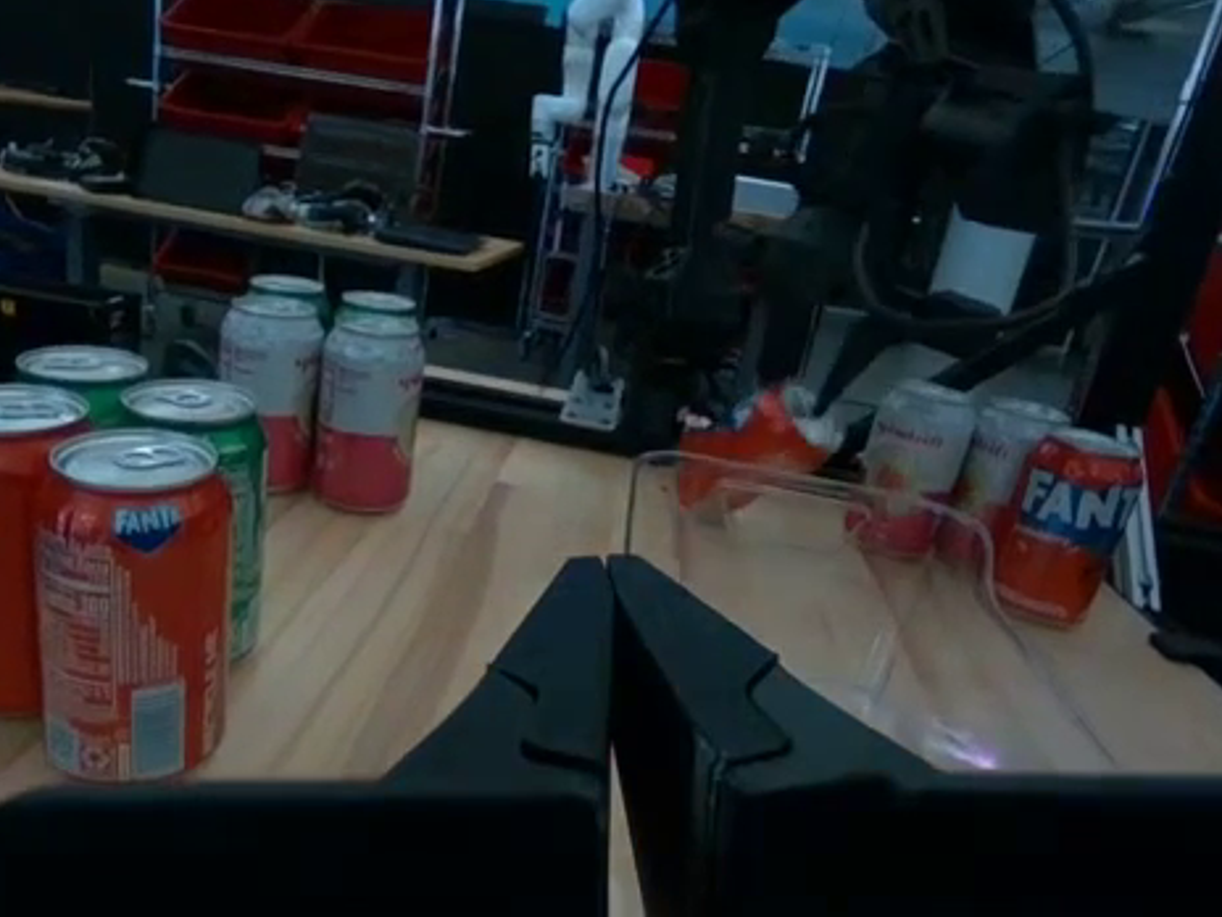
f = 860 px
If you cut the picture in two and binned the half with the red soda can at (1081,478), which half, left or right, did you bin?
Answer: Right.
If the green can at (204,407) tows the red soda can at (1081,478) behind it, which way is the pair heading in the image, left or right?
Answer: Left.
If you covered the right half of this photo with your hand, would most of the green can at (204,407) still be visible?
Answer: Yes.
